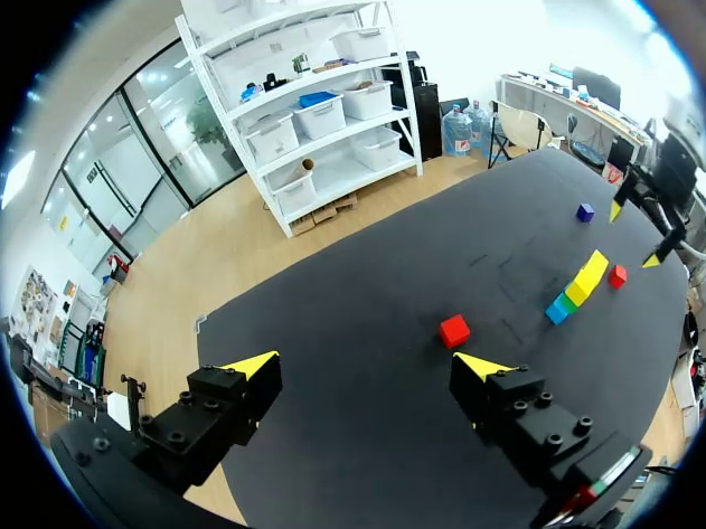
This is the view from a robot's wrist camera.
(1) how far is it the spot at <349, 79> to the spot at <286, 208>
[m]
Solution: 1.09
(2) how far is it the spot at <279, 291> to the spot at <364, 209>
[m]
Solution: 1.28
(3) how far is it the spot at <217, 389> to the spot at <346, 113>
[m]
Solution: 1.69
